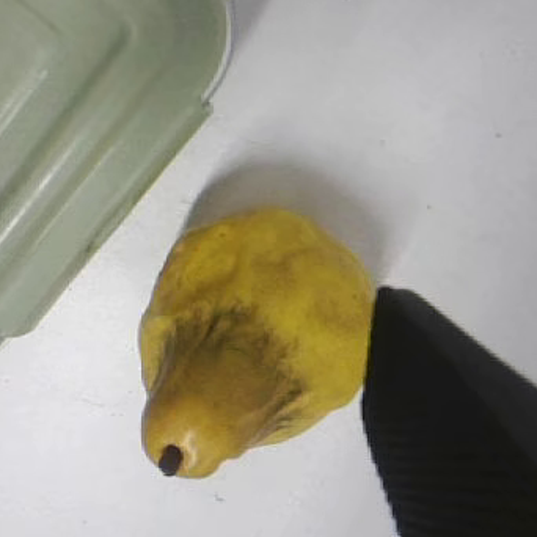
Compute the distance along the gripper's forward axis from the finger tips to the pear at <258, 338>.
About 2.6 in, forward only.
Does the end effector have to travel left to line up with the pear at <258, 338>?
No
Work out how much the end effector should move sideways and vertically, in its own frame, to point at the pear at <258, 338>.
Move 0.9 in right and 1.8 in down.
